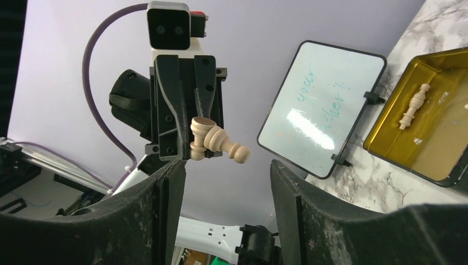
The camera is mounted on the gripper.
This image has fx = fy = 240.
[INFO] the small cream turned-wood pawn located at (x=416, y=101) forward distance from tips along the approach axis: 8 inches
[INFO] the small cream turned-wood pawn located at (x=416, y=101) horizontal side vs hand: Right
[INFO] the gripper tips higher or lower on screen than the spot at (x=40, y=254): Higher
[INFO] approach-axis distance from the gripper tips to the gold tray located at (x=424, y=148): 5 inches
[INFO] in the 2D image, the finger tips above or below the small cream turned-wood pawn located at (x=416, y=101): Below
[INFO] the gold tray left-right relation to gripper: Right
